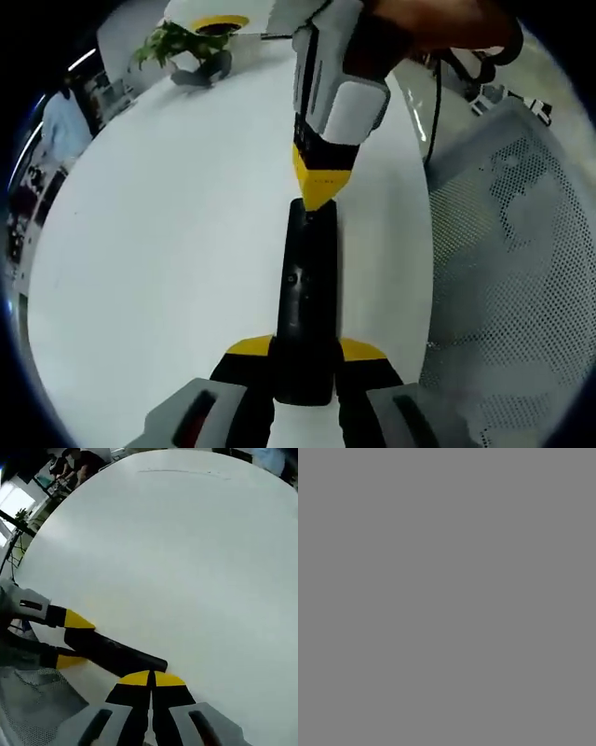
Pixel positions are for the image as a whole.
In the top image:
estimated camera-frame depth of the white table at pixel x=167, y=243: 15.4cm
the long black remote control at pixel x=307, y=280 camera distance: 12.0cm
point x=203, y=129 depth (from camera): 23.3cm
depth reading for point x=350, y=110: 6.4cm
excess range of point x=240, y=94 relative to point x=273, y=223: 12.5cm
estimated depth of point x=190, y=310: 13.0cm
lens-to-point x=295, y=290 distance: 11.7cm
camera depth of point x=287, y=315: 11.2cm
